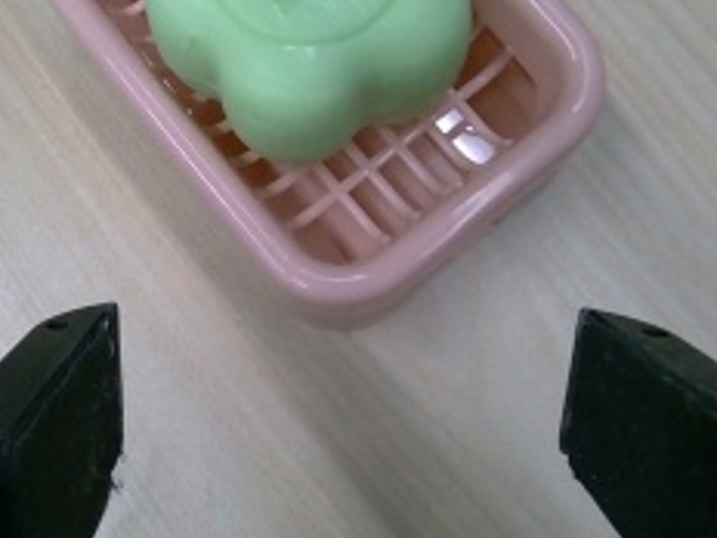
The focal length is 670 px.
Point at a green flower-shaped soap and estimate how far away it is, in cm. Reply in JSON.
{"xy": [307, 17], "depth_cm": 12.4}
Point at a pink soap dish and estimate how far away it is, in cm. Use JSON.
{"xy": [353, 224], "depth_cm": 16.1}
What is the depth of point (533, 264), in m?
0.166
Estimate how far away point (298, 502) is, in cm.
16.2
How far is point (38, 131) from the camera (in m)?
0.183
